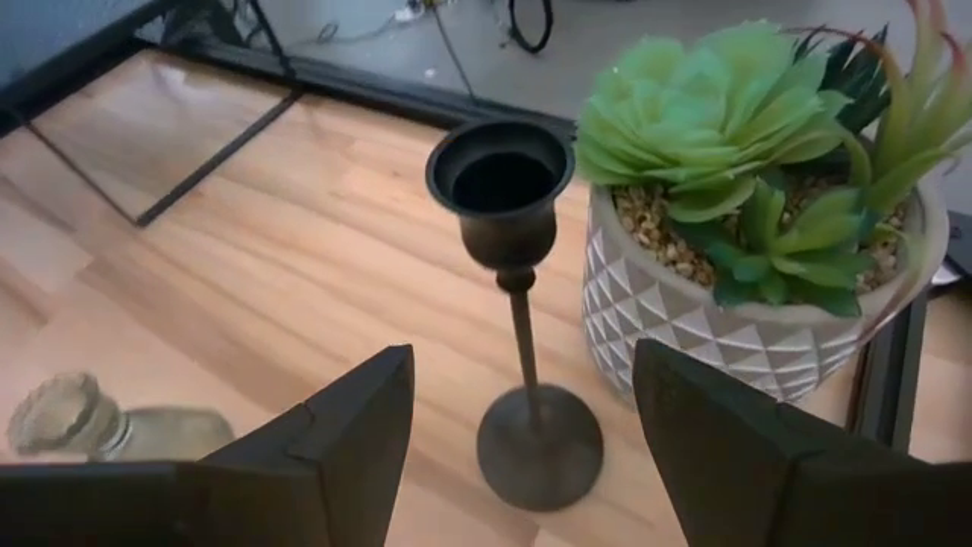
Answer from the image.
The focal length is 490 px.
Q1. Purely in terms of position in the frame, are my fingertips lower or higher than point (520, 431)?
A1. higher

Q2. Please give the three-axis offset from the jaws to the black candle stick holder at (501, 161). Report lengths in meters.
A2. 0.006 m to the left, 0.039 m up, 0.027 m forward

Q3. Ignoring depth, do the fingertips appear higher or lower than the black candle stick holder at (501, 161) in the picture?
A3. lower

